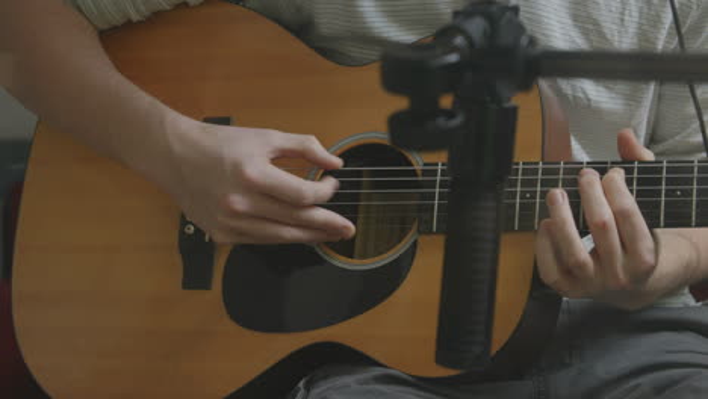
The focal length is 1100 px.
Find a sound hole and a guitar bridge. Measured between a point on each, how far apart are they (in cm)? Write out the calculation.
Sound hole: pixel (375, 200), depth ≈ 94.8 cm
Guitar bridge: pixel (195, 257), depth ≈ 95.1 cm
Offset in the image plane ≈ 16.4 cm
Depth offset = 95.1 − 94.8 = 0.3 cm
Distance = √(offset in the image plane² + depth offset²) = √(16.4² + 0.3²) = 16.4 cm
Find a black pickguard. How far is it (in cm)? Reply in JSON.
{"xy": [303, 287], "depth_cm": 93.5}
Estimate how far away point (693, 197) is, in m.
0.875
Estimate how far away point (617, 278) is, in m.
0.854
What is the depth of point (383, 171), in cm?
94.0
